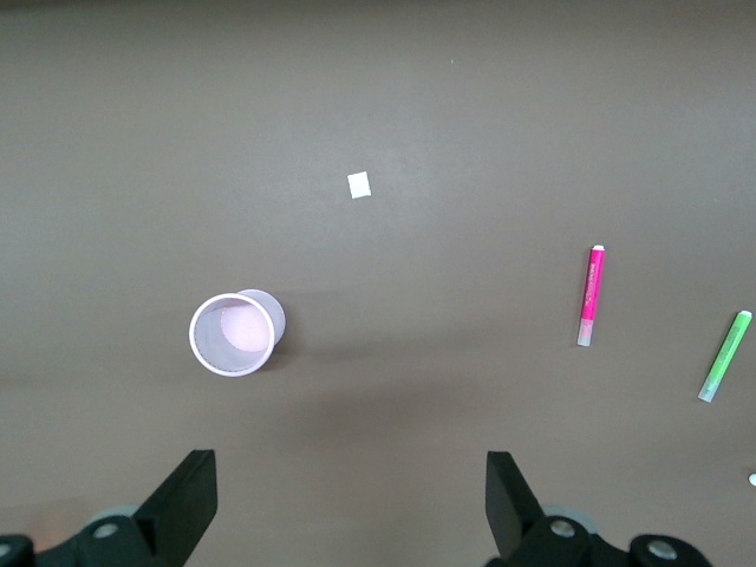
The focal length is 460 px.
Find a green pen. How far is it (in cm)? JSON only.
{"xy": [710, 384], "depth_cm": 60.9}
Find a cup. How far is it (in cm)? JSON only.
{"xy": [234, 327], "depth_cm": 56.7}
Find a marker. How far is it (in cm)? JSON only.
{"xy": [597, 253], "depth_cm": 58.5}
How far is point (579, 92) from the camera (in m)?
0.568
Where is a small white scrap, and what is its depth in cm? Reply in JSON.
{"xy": [358, 180], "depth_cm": 56.9}
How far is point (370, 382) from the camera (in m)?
0.595
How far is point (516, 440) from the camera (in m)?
0.611
